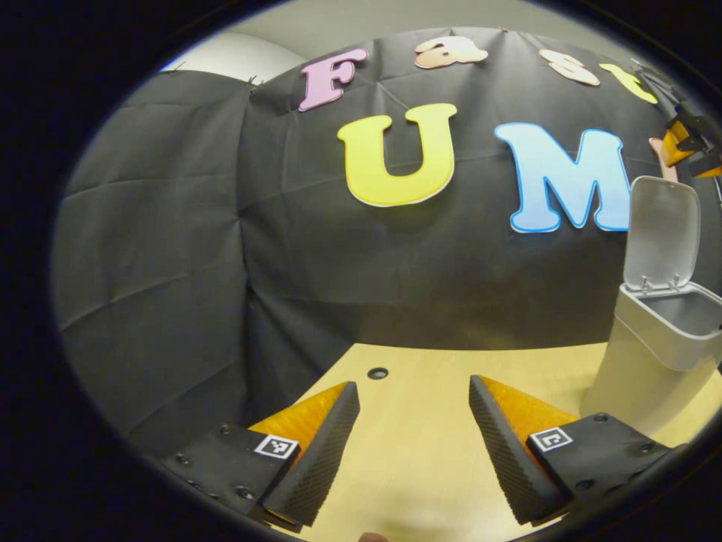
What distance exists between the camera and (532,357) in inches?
19.42

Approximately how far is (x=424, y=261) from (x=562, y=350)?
506mm

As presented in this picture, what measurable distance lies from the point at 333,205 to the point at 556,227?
1.985ft

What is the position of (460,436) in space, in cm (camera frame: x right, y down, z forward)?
(16.5, 35.1, 31.9)

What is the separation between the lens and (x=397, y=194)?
1.912ft

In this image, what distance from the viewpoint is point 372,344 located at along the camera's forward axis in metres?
0.752

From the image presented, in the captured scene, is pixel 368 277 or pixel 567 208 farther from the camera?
pixel 368 277

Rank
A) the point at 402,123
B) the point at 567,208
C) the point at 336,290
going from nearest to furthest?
the point at 567,208, the point at 402,123, the point at 336,290

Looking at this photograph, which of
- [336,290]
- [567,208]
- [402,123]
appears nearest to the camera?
[567,208]

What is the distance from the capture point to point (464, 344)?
603 mm

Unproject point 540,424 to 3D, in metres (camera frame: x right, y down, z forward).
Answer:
(0.071, 0.075, 0.060)

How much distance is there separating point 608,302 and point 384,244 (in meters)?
0.641

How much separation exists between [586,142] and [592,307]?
503mm

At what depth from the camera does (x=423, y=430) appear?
0.359 metres

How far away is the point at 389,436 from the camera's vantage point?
1.178ft

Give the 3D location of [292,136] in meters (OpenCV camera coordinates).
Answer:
(-0.271, -0.538, 0.719)

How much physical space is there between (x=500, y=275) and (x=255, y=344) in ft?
3.045

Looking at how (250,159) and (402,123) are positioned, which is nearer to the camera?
(402,123)

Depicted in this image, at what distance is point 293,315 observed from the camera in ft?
2.791

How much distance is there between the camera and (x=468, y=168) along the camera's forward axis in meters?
0.503

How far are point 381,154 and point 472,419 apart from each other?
750 millimetres

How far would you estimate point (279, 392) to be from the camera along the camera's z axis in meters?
0.936

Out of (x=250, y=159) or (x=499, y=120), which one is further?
(x=250, y=159)
